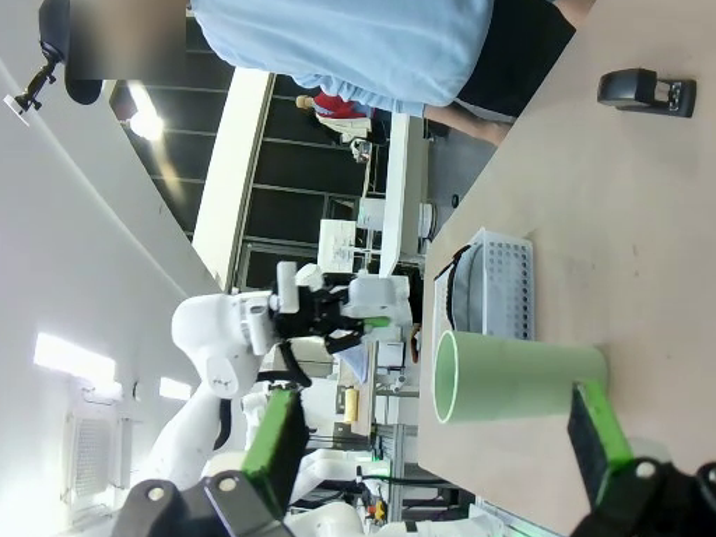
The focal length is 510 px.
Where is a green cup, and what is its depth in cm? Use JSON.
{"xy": [488, 378], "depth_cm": 42.5}
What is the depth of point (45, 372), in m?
2.066
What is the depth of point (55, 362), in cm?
216.4
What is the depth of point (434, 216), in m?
4.557
